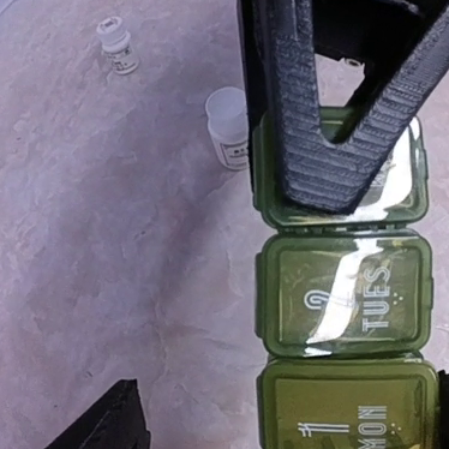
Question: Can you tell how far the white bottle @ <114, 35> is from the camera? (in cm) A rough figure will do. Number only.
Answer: 34

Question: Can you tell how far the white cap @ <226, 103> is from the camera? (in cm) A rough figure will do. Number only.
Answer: 27

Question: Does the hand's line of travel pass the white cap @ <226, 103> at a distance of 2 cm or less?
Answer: No

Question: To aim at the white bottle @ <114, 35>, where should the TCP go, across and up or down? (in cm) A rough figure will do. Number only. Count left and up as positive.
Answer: (15, 6)

